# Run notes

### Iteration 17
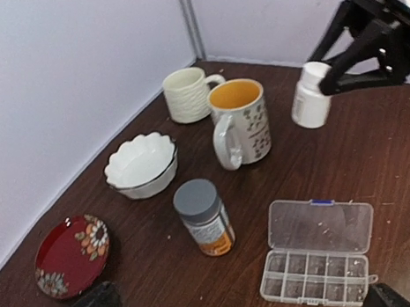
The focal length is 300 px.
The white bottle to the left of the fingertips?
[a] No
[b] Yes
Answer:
a

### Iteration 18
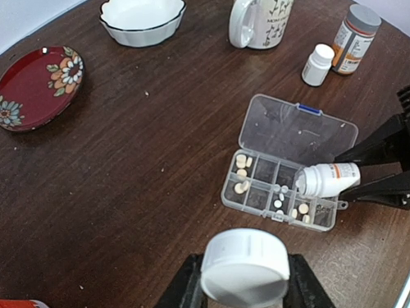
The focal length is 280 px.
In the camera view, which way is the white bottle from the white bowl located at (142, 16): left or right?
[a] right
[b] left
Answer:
a
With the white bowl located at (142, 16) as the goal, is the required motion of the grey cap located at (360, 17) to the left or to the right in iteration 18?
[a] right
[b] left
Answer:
b
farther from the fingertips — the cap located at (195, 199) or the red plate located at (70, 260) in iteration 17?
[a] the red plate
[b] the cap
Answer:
a
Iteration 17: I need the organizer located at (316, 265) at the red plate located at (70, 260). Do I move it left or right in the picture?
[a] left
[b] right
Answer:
a
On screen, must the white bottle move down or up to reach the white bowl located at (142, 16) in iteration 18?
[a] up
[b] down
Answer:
a
